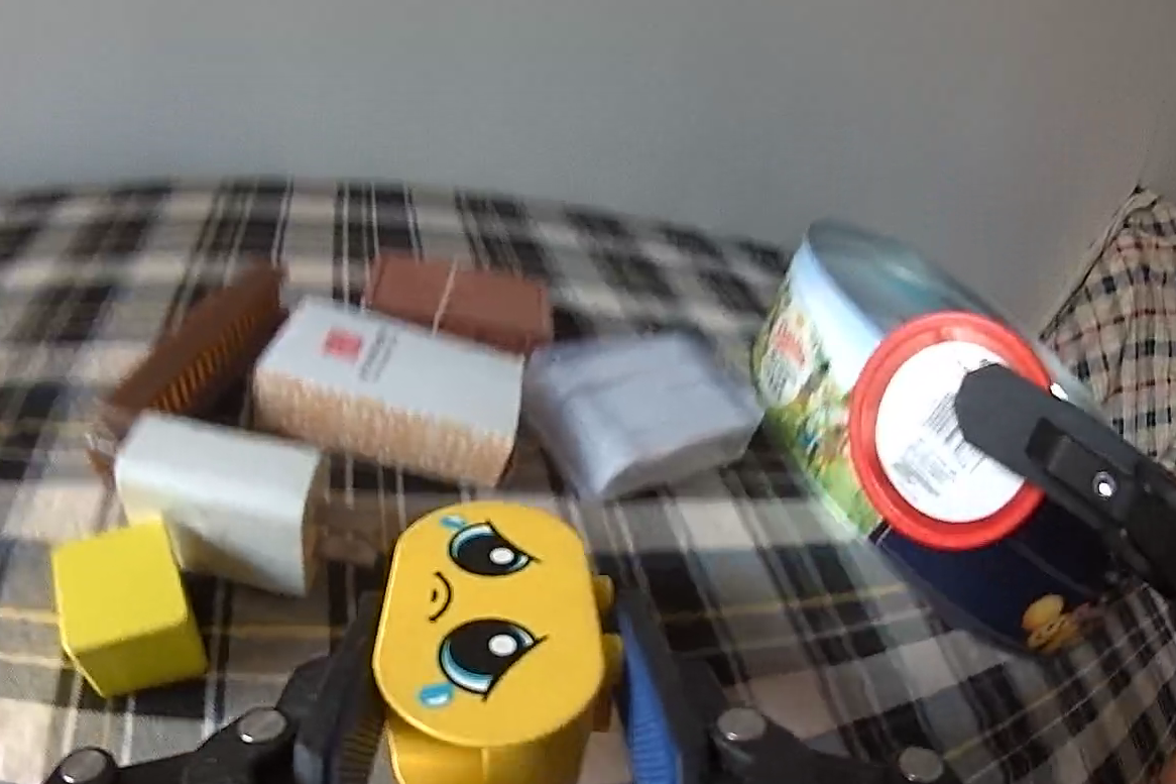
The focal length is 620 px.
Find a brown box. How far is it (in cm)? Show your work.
Pixel: (494, 308)
Endpoints: (370, 273), (550, 324)
Apparent span = √((550 - 370)² + (324 - 273)²) = 187 px
Real span ≈ 7.3 cm
Distance = focal length × real span / apparent span = 620 × 7.3 / 187 = 24.2 cm
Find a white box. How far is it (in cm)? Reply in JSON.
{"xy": [236, 498], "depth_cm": 12.1}
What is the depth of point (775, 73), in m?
0.341
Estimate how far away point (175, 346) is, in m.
0.162
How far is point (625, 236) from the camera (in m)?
0.364
